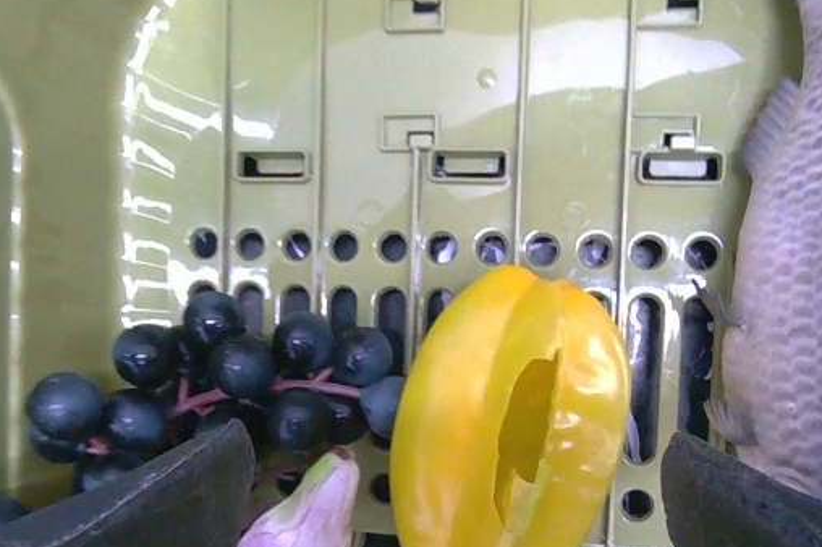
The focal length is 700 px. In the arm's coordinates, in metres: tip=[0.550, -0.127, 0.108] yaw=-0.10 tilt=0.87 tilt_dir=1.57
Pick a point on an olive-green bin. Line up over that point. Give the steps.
Olive-green bin: at (57, 115)
Spot straight below the gripper: (465, 433)
Offset right in the picture ≈ -0.123 m
Offset up in the picture ≈ 0.089 m
Picture right, in the arm's axes = (cos(yaw), sin(yaw)) = (cos(-0.10), sin(-0.10)) = (0.995, -0.100)
Picture up, in the arm's axes = (-sin(yaw), cos(yaw)) = (0.100, 0.995)
Move = offset right * picture right + offset up * picture up = -0.123 * (0.995, -0.100) + 0.089 * (0.100, 0.995) = (-0.113, 0.101) m
New position = tip + move = (0.550, -0.127) + (-0.113, 0.101) = (0.437, -0.026) m
Distance to move = sqrt((-0.113)^2 + 0.101^2) = 0.152 m
Lined up before the move (within 0.02 m)? 0.152 >= 0.02, so no
